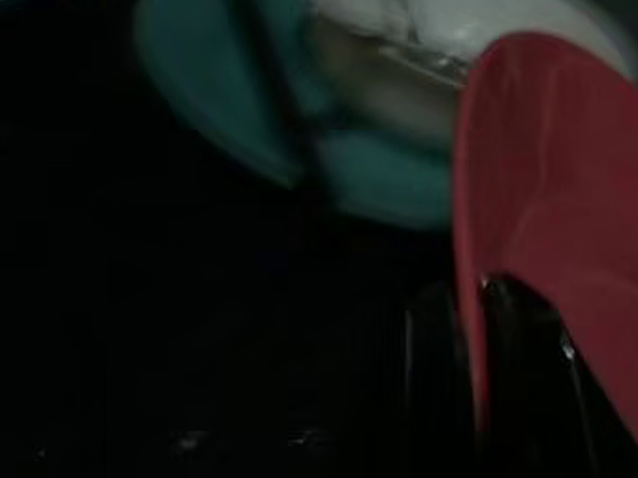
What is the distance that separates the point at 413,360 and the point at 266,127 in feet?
0.676

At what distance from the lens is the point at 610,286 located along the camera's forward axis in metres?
0.195

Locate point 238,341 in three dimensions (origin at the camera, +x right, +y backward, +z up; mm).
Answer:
(-22, -217, -28)

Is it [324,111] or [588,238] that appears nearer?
[588,238]

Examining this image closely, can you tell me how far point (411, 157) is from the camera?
0.940 feet

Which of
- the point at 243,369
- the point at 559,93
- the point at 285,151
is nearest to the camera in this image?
the point at 559,93

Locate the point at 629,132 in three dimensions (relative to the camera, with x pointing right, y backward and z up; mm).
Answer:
(81, -191, 28)

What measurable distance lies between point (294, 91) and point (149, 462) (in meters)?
0.158

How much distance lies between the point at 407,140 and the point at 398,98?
1.6cm

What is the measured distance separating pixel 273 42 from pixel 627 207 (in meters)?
0.163

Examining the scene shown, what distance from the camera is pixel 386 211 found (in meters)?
0.258

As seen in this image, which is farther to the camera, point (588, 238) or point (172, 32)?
point (172, 32)

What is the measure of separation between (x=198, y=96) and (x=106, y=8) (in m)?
0.076

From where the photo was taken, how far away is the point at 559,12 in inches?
13.52

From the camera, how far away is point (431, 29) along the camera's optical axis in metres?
0.346

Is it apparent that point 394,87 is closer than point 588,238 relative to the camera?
No

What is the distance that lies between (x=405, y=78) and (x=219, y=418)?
14.9 centimetres

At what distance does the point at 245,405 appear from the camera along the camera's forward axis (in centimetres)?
20.3

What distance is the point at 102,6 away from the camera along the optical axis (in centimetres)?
32.0

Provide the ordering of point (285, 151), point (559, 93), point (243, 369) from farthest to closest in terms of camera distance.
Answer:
point (285, 151) > point (243, 369) > point (559, 93)

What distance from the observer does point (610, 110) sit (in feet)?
0.606

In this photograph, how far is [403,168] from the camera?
0.280 m

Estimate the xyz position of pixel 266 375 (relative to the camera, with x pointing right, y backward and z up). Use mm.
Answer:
(-14, -211, -37)
